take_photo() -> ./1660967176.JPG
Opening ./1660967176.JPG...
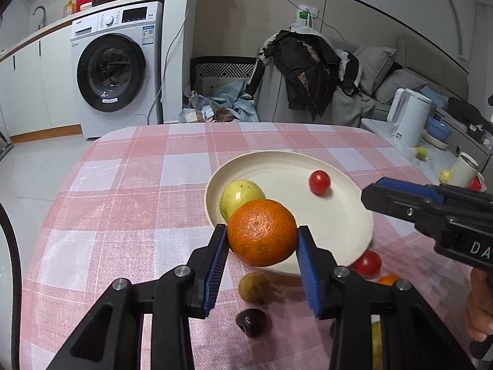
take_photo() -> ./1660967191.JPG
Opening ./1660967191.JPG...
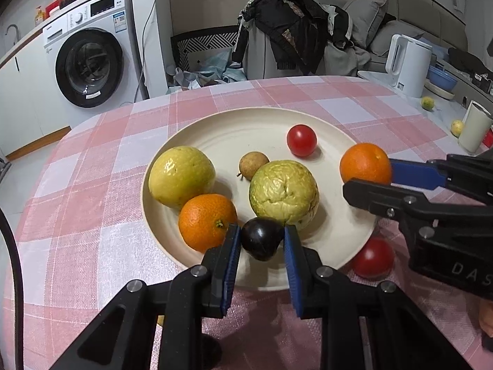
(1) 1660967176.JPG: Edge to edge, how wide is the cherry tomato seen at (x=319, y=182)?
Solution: 3.5 centimeters
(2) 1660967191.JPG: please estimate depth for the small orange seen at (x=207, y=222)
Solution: 14.7 centimeters
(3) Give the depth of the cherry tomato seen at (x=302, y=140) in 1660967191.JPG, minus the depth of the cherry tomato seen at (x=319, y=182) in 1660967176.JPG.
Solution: -8.6 centimeters
